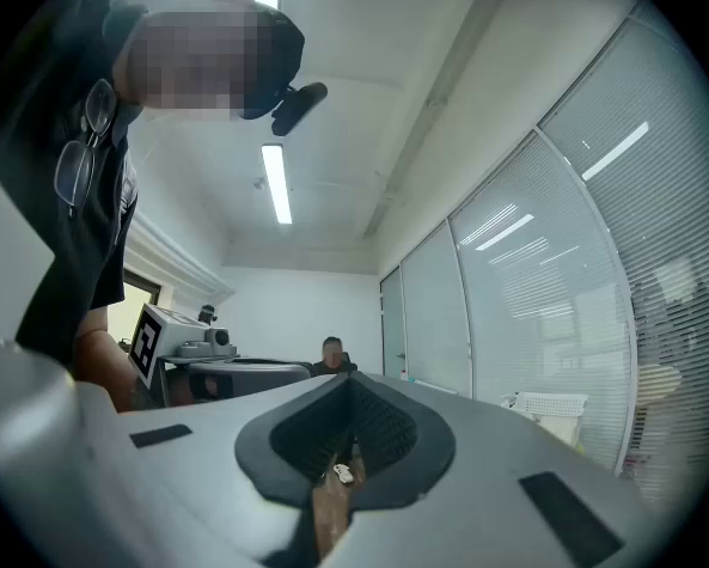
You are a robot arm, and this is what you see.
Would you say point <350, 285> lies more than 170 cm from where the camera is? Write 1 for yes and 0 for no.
1

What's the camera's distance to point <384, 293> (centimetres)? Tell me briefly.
322 cm from the camera.

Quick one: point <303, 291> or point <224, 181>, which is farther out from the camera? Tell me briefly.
Farther: point <303, 291>

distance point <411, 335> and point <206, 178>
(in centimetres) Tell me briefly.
My estimate is 367 cm.

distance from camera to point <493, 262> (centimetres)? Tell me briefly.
Close to 112 cm.

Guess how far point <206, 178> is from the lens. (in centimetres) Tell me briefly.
Somewhere near 198 cm.

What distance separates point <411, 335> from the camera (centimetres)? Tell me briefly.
Depth: 218 cm.

